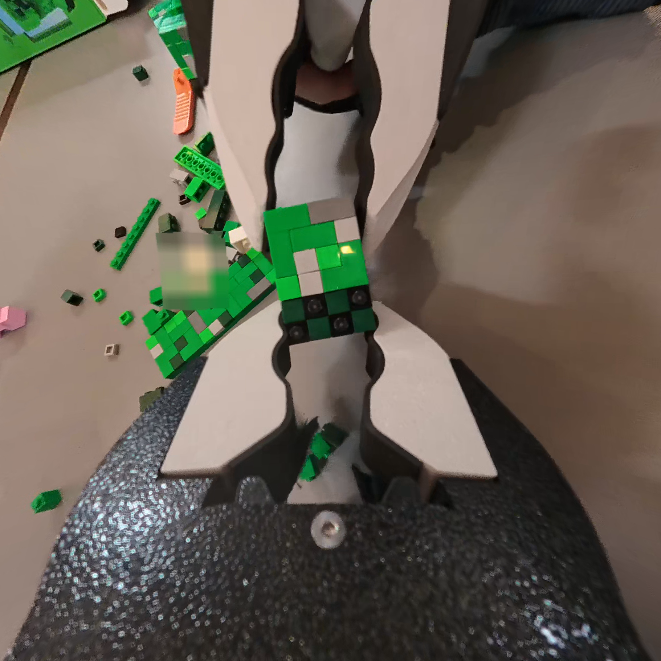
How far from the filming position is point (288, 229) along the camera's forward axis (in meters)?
0.10

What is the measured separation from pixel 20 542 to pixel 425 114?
31.3 centimetres

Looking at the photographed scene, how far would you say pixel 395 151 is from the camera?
0.10m

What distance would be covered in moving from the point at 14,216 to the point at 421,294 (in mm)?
388

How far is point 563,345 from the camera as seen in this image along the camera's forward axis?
0.14 meters

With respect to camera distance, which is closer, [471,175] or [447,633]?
[447,633]

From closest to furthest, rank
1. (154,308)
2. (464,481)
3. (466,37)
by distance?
(464,481) → (466,37) → (154,308)

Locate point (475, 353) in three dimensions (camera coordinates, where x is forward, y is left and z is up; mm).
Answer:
(147, -72, -11)

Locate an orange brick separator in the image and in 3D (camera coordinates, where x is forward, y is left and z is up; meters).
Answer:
[182,106], at (0.250, 0.130, 0.197)

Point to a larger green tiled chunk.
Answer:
(203,317)

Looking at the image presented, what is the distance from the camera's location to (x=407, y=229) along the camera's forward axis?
0.17 m

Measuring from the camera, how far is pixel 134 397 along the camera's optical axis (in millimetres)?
188

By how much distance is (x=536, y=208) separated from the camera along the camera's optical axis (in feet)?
0.52

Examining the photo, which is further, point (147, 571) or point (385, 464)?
point (385, 464)

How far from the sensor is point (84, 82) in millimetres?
315

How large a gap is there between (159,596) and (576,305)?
181mm

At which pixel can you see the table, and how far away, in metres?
(71, 189), 0.268 metres

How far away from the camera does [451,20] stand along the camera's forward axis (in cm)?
9.4

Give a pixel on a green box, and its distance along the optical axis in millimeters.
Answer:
[26, 19], 326 millimeters

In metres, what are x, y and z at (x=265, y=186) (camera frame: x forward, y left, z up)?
(0.104, 0.024, 0.052)

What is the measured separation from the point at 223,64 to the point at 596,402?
0.20 meters
